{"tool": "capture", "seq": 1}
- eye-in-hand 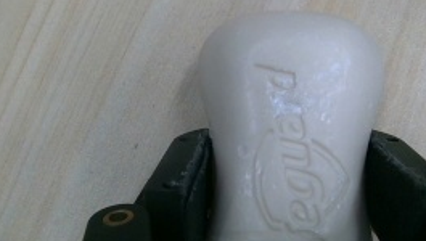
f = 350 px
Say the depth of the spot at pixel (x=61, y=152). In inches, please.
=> 4.7 inches.
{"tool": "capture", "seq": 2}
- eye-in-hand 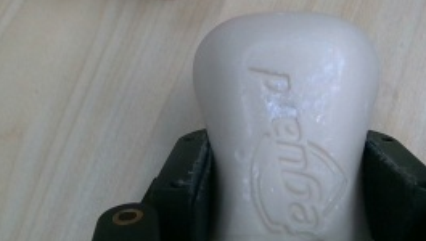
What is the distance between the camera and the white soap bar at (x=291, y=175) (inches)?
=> 2.8 inches.
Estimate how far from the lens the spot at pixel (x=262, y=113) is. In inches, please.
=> 2.9 inches.
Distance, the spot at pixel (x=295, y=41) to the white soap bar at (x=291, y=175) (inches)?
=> 1.2 inches.
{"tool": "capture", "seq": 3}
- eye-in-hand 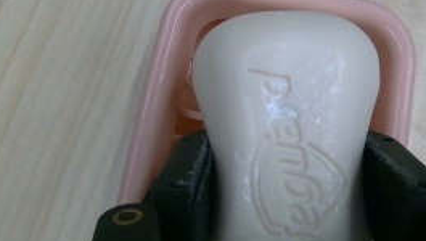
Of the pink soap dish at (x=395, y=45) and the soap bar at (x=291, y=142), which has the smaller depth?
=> The soap bar.
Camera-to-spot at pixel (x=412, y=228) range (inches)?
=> 2.5 inches.
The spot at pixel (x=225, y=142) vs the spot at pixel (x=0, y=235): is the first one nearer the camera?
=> Yep.
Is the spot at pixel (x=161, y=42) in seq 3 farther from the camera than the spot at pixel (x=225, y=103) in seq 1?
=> Yep.
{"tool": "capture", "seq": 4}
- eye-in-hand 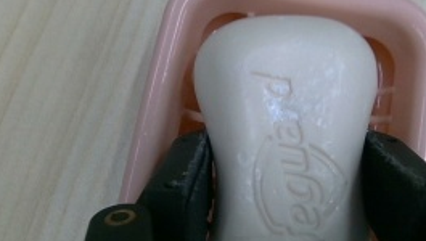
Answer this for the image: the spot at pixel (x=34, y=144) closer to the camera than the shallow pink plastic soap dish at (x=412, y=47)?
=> Nope.
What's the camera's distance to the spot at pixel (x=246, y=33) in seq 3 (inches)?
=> 3.2 inches.
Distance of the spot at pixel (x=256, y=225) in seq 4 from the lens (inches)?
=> 2.8 inches.
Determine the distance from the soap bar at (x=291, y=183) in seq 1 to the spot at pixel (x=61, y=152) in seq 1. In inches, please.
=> 3.3 inches.
